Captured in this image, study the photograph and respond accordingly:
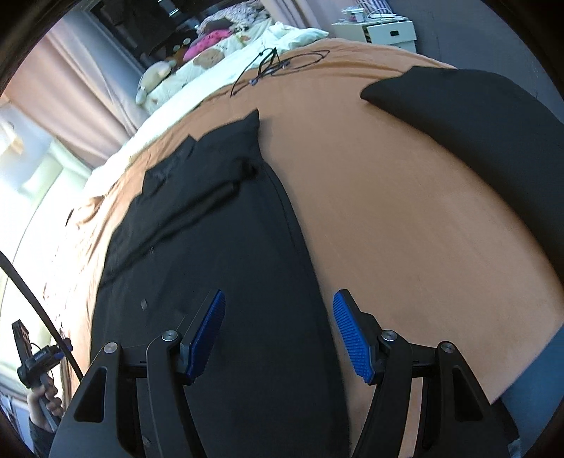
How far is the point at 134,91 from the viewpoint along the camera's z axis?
1012mm

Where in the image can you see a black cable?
(279,65)

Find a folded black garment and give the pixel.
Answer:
(475,117)

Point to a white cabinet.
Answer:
(384, 31)

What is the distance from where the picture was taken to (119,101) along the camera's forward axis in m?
1.016
